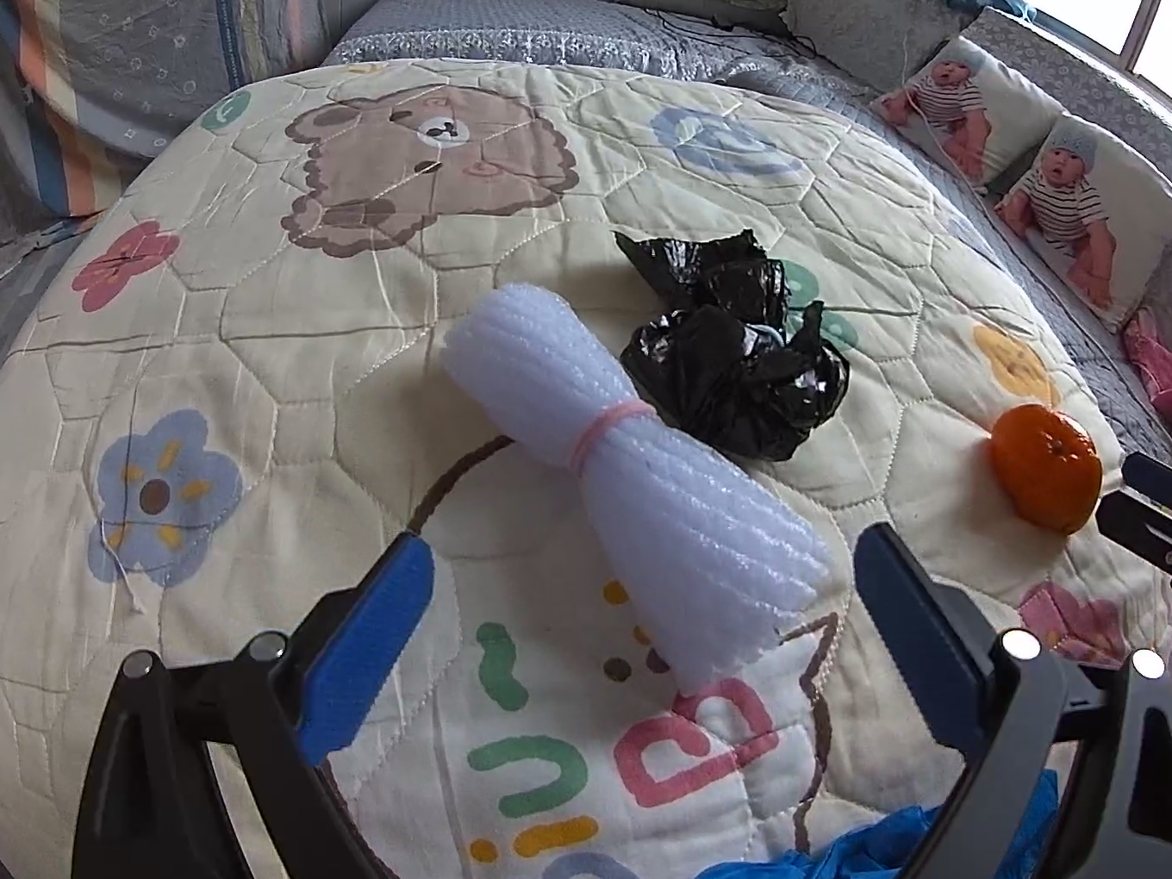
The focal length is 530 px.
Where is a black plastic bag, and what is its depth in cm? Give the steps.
Pixel: (717, 363)
Edges: (626, 349), (832, 344)
Size in pixels = √((832 − 626)² + (349 − 344)²) = 206 px
Real size ≈ 7.3 cm
Distance = focal length × real size / size in pixels = 530 × 7.3 / 206 = 18.8 cm
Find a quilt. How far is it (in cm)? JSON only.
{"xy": [223, 409], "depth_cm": 15.8}
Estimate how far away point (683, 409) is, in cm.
18.5
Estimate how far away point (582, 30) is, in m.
1.041
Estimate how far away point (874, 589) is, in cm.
9.8
